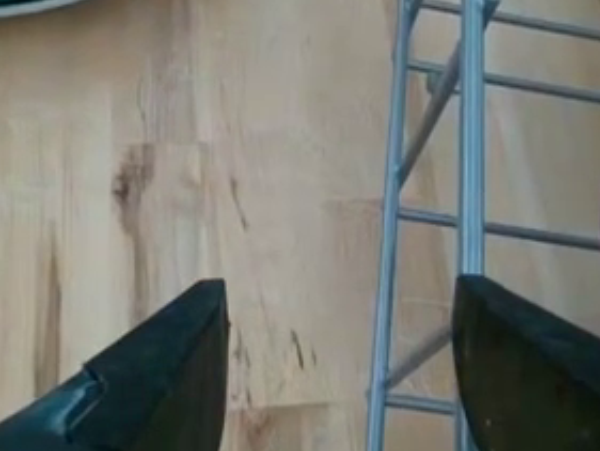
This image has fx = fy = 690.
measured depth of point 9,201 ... 28 centimetres
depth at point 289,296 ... 28 centimetres
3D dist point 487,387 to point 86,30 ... 28 centimetres
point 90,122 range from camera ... 30 centimetres
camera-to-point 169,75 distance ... 31 centimetres
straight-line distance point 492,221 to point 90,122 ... 18 centimetres
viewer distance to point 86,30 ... 32 centimetres
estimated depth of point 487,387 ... 9 centimetres
